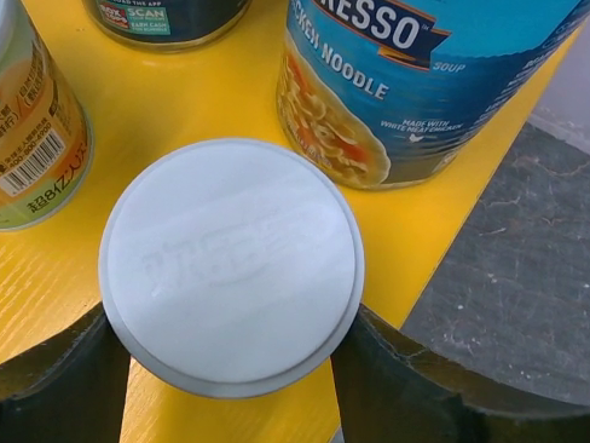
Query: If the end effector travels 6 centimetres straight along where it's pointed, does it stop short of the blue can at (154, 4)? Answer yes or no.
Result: Yes
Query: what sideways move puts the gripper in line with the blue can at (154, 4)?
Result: Compared with the fingertips, the blue can at (154, 4) sits off to the side by 3.1 centimetres left.
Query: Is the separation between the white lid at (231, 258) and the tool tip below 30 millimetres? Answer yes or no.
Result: No
